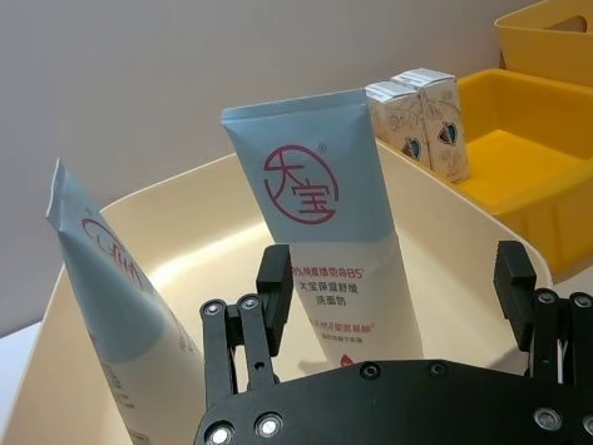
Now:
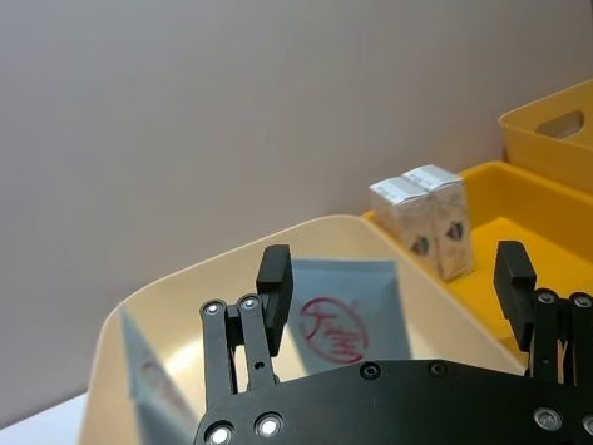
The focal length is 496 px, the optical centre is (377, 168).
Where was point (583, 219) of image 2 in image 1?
[584, 116]
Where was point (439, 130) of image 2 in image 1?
[431, 34]
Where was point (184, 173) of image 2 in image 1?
[157, 77]
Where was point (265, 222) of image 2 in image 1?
hidden
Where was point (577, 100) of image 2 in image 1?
[579, 4]
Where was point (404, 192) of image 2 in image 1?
[392, 91]
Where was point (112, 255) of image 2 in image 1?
[85, 165]
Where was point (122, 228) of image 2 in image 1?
[94, 136]
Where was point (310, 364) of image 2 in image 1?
[280, 233]
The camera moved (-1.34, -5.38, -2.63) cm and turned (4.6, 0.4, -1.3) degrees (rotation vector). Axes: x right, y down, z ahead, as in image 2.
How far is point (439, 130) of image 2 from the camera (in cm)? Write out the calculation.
Same point in image 1: (431, 34)
Lens distortion: small
Corrected for the turn = (431, 34) rotated by (-4.6, -0.4, 1.3) degrees = (429, 77)
Parallax in y = 77 - 130 = -53 px
Pixels from centre = 77 - 168 = -91 px
Depth = (focal length * move down - pixels from centre * move ahead) / parallax = (496 * (-5.38) - (-91) * (-2.63)) / (-53) = (-2668.48 - 239.33) / (-53) = -2907.81 / (-53) = 54.9 cm
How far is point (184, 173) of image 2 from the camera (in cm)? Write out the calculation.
Same point in image 1: (157, 77)
Lens distortion: small
Corrected for the turn = (157, 77) rotated by (-4.6, -0.4, 1.3) degrees = (157, 112)
Parallax in y = 112 - 173 = -61 px
Pixels from centre = 112 - 168 = -56 px
Depth = (focal length * move down - pixels from centre * move ahead) / parallax = (496 * (-5.38) - (-56) * (-2.63)) / (-61) = (-2668.48 - 147.28) / (-61) = -2815.76 / (-61) = 46.2 cm
